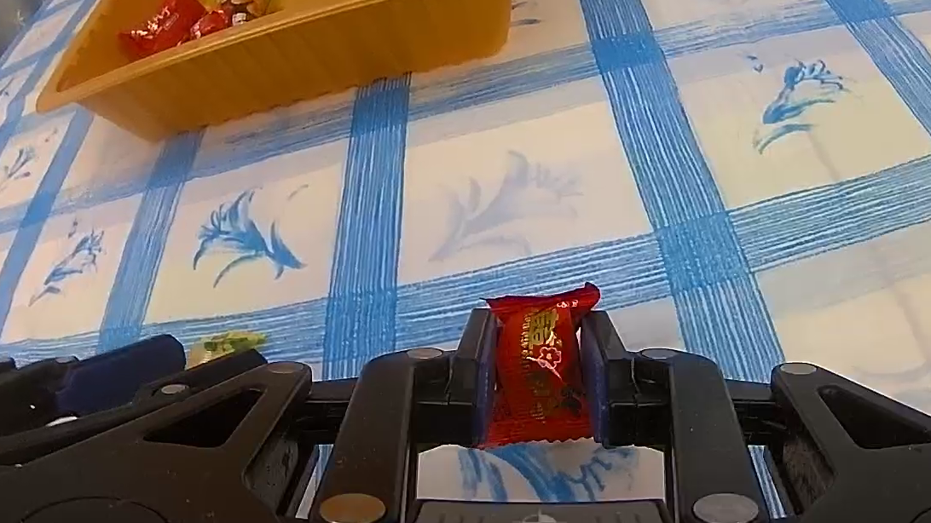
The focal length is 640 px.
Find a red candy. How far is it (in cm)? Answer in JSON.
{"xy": [540, 371], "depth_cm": 13.0}
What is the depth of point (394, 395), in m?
0.08
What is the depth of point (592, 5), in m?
0.31
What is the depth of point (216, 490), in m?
0.06
